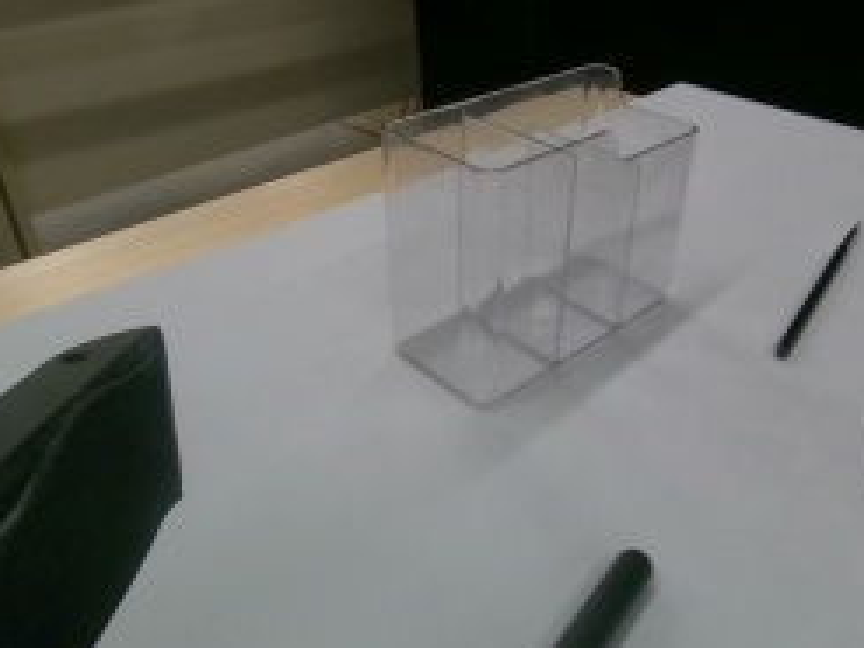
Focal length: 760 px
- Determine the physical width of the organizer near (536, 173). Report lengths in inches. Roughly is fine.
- 5in
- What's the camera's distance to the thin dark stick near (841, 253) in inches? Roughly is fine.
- 16in
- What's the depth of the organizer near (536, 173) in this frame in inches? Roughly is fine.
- 10in
